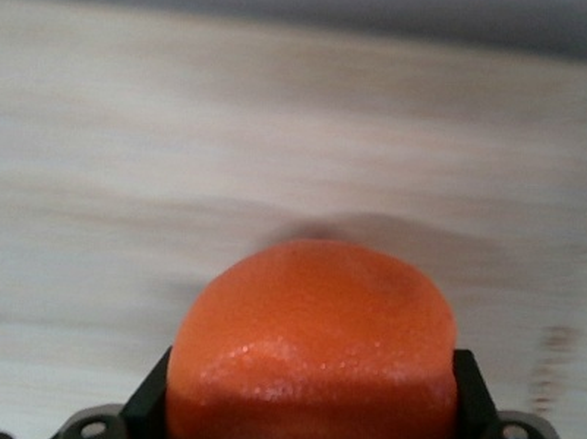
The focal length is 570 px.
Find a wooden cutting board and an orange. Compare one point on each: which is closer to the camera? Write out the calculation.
Wooden cutting board: pixel (85, 157), depth ≈ 16.9 cm
Orange: pixel (311, 382), depth ≈ 12.0 cm
Comparison: 12.0 < 16.9
Closer: orange
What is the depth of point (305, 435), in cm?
12.1
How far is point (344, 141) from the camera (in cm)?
16.6
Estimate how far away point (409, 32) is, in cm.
16.5
